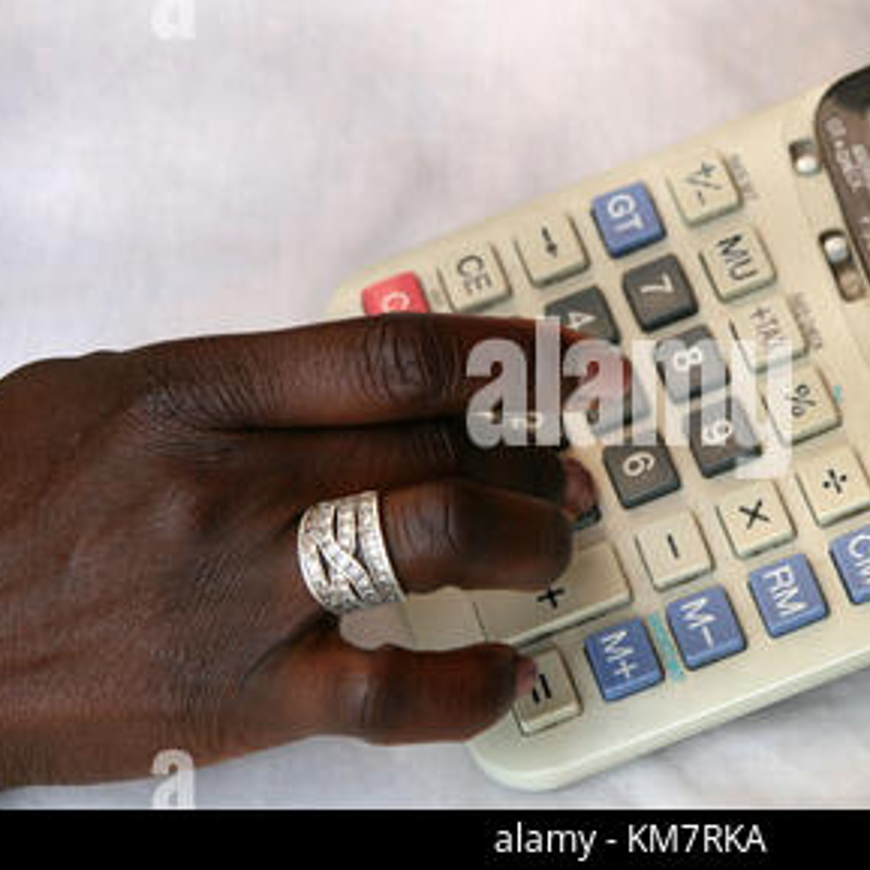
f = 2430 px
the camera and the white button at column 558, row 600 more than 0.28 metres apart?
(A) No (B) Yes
B

